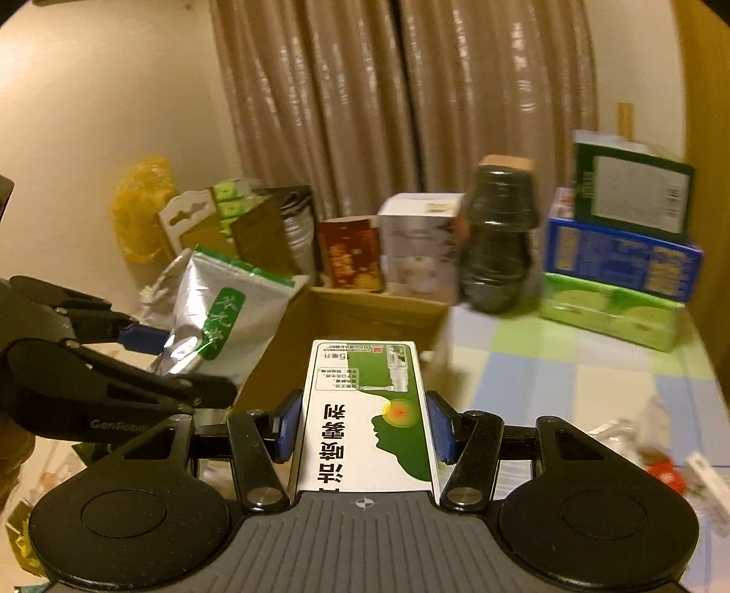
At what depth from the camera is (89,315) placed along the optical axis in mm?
147

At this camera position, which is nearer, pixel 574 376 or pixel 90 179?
pixel 574 376

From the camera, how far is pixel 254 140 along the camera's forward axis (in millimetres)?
1705

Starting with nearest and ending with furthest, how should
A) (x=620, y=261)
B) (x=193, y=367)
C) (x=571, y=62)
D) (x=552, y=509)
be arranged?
(x=552, y=509) < (x=193, y=367) < (x=620, y=261) < (x=571, y=62)

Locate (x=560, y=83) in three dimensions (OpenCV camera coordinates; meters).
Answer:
(0.797, -0.942, 0.973)

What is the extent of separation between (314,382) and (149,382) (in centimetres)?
7.4

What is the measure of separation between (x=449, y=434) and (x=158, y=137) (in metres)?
1.885

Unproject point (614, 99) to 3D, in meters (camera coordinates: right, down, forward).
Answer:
(0.823, -0.710, 0.717)

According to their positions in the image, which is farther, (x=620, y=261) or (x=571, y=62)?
(x=571, y=62)

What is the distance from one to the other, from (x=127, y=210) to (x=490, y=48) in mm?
1681

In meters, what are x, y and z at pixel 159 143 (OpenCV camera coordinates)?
(-1.043, -0.877, 1.346)

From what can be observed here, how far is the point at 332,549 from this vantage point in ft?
0.147

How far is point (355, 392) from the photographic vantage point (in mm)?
134

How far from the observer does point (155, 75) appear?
1.168m

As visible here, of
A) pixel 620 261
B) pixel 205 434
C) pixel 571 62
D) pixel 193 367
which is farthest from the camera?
pixel 571 62

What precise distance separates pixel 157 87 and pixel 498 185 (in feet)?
5.765

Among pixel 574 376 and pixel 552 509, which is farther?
pixel 574 376

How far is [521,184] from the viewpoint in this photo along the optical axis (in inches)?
17.65

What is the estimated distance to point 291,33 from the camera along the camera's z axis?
1.190 m

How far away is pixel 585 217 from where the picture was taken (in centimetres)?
42.4

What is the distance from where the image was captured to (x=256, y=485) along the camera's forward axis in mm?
60

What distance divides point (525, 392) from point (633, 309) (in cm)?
24.3

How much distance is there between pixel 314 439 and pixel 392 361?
0.053m
